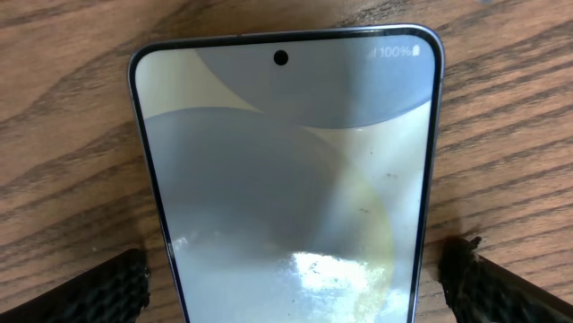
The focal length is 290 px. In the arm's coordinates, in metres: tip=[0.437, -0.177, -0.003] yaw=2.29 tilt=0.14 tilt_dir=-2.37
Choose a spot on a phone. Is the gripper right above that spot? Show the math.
Phone: pixel (287, 117)
Where the gripper would land: (284, 265)
Offset right in the image: about 0.001 m
Offset up in the image: about 0.050 m
Image right, in the arm's axes = (cos(yaw), sin(yaw)) = (cos(2.29), sin(2.29)) = (-0.659, 0.752)
Image up, in the arm's axes = (-sin(yaw), cos(yaw)) = (-0.752, -0.659)
Move = offset right * image right + offset up * image up = 0.001 * (-0.659, 0.752) + 0.050 * (-0.752, -0.659) = (-0.038, -0.032) m
New position = tip + move = (0.437, -0.177) + (-0.038, -0.032) = (0.399, -0.209) m
Distance to move = sqrt((-0.038)^2 + (-0.032)^2) = 0.050 m
Lined up (within 0.02 m)? 0.050 >= 0.02, so no
